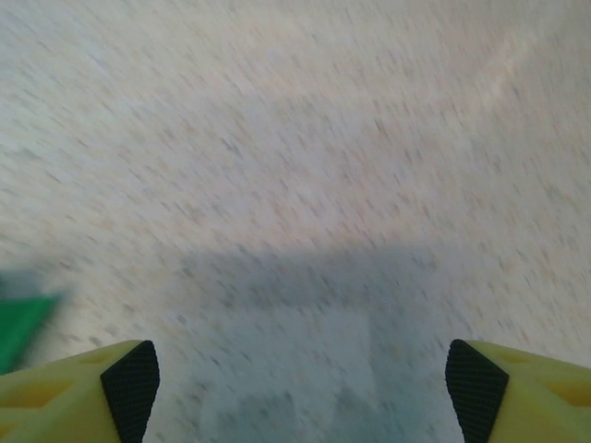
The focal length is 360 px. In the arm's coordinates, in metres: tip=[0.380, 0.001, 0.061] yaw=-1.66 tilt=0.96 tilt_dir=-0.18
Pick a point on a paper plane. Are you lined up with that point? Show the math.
Paper plane: pixel (23, 323)
Spot straight below the gripper: (284, 380)
Error right in the picture ≈ -0.102 m
Error up in the picture ≈ 0.019 m
Picture right, in the arm's axes = (cos(yaw), sin(yaw)) = (cos(-1.66), sin(-1.66)) = (-0.089, -0.996)
Picture up, in the arm's axes = (-sin(yaw), cos(yaw)) = (0.996, -0.089)
Move = error right * picture right + error up * picture up = -0.102 * (-0.089, -0.996) + 0.019 * (0.996, -0.089) = (0.028, 0.100) m
Goal = tip + move = (0.380, 0.001) + (0.028, 0.100) = (0.408, 0.101) m
Distance to move = sqrt(0.028^2 + 0.100^2) = 0.104 m
Lined up (within 0.02 m)? 0.104 >= 0.02, so no
